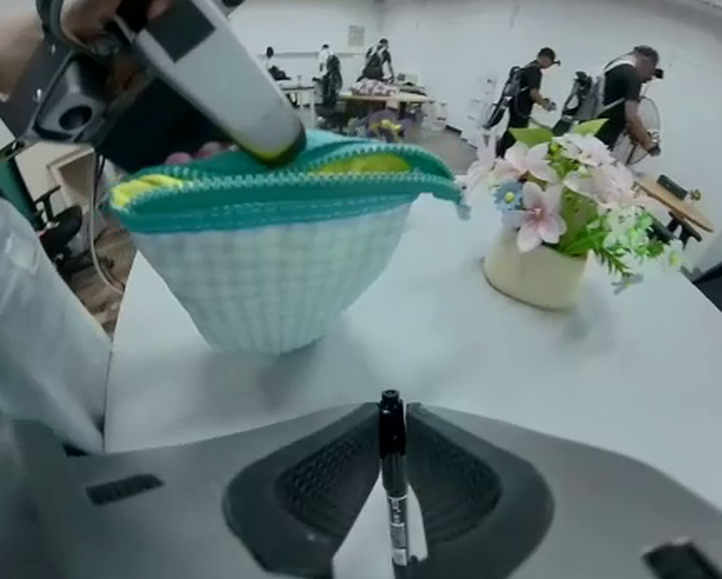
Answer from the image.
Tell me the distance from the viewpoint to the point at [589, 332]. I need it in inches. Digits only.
9.2
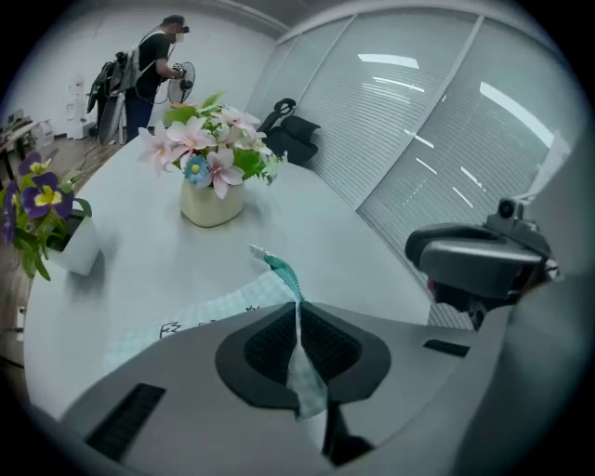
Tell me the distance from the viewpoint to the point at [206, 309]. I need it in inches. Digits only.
5.8
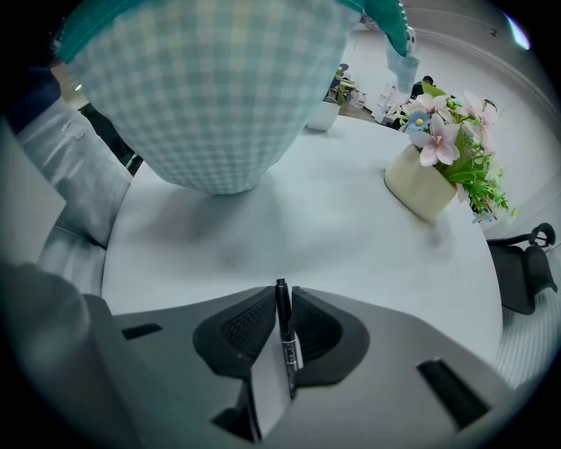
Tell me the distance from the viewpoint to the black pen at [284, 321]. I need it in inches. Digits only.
4.0
